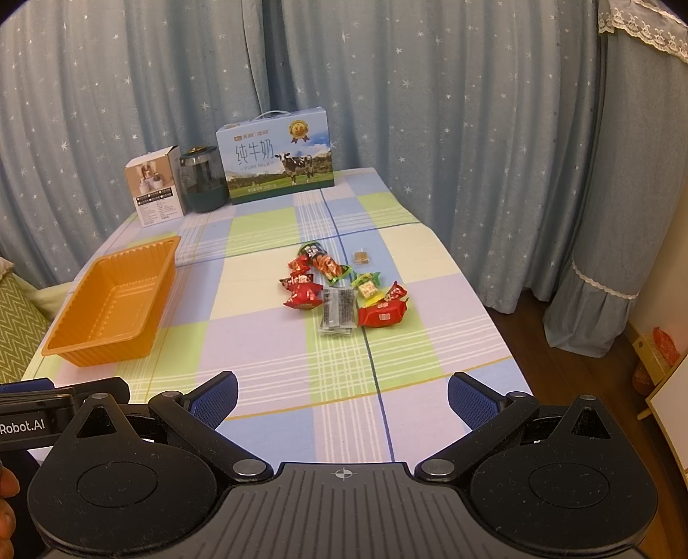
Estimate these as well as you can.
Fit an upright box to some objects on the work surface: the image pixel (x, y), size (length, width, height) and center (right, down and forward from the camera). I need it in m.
1. red snack packet: [385, 313]; [0.059, 0.025, 0.031]; [0.048, 0.046, 0.409] m
2. clear plastic packet: [340, 315]; [0.073, 0.044, 0.021]; [-0.006, 0.043, 0.428] m

